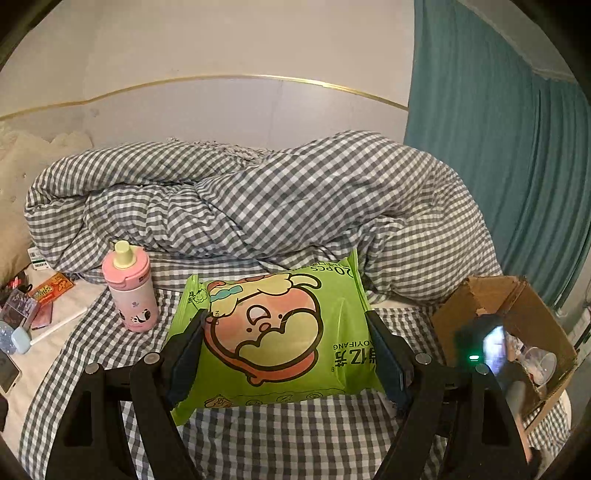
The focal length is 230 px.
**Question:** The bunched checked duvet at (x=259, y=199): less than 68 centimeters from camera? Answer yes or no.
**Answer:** Yes.

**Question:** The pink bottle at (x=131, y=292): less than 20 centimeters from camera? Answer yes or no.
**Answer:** No.

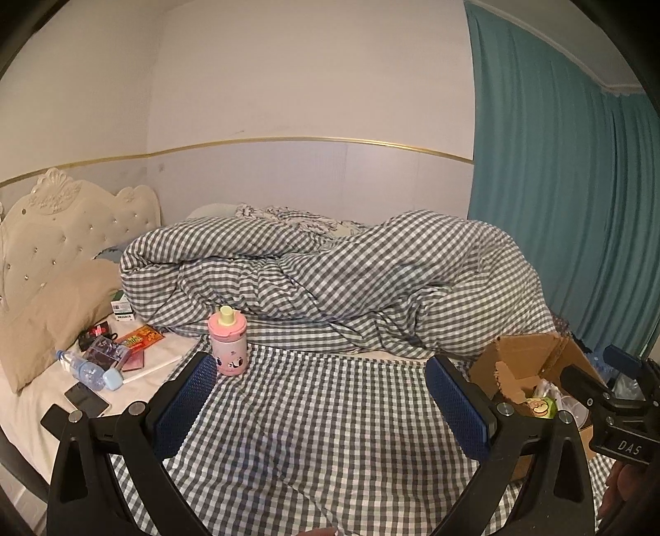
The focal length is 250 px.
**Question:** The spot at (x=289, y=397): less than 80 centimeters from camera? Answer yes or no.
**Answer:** Yes.

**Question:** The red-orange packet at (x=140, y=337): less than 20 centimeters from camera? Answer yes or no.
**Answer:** No.

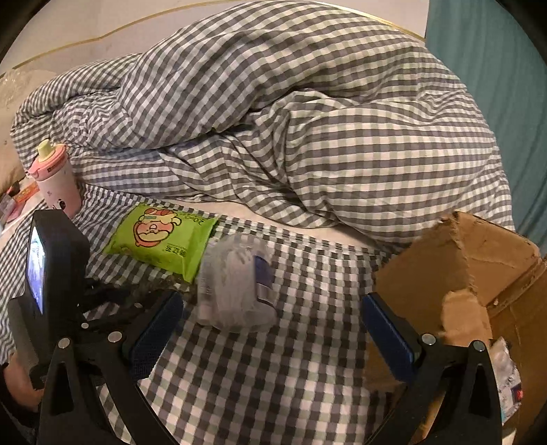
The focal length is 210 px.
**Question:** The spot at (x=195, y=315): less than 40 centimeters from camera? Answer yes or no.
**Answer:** Yes.

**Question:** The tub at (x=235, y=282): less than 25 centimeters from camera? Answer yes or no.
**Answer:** Yes.

